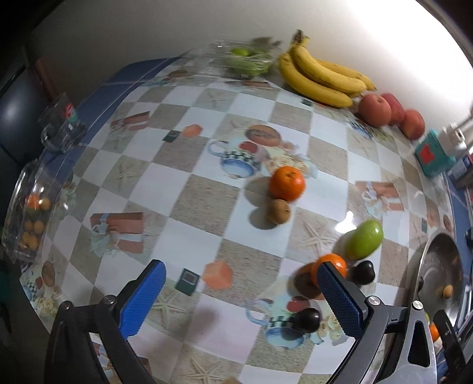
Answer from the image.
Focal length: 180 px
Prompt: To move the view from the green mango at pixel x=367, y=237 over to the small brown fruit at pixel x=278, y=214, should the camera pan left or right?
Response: left

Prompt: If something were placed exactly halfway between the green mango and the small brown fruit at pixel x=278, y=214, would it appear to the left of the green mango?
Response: yes

